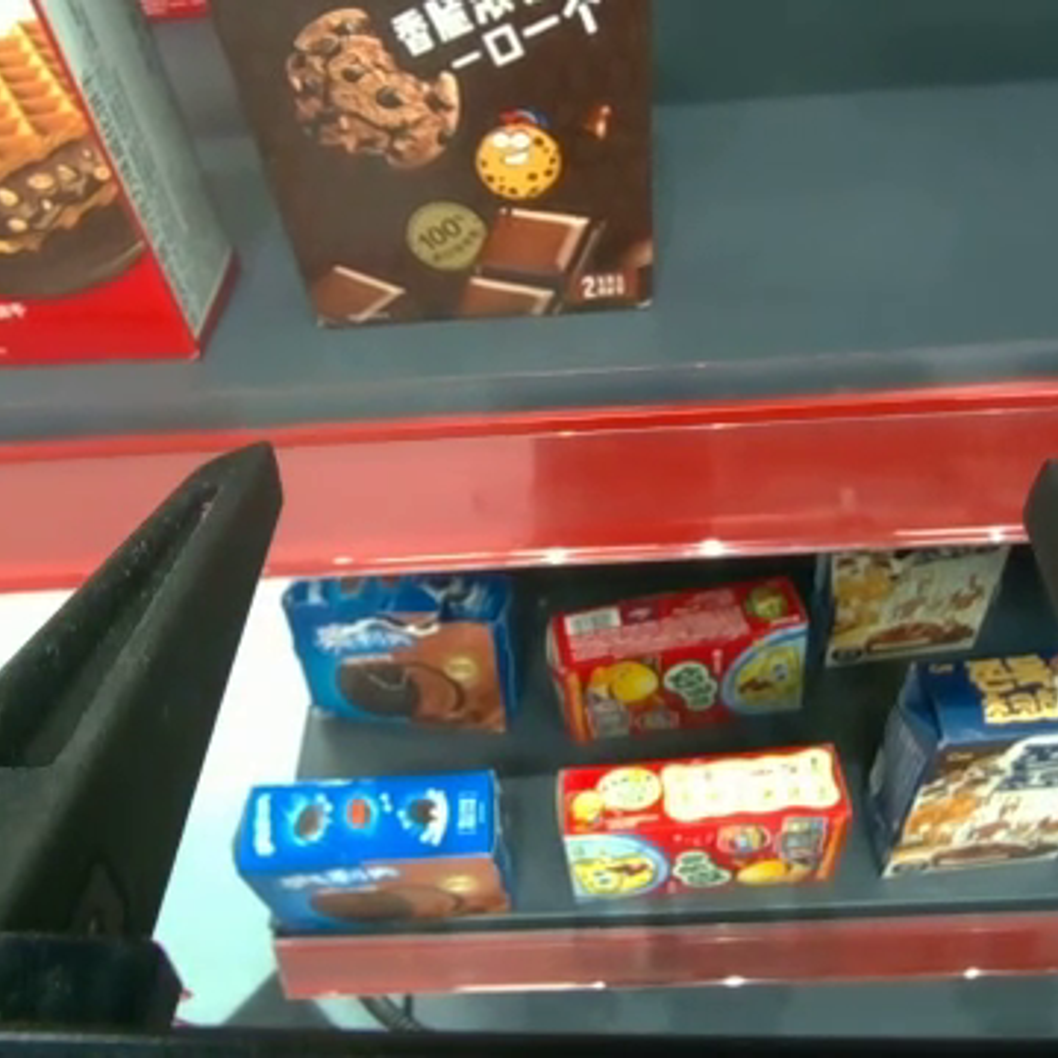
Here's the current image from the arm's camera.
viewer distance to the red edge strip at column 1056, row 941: 0.49 m
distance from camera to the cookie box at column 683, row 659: 0.52 m
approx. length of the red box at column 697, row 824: 0.14 m
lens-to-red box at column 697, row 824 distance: 0.46 m
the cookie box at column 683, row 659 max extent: 0.14 m
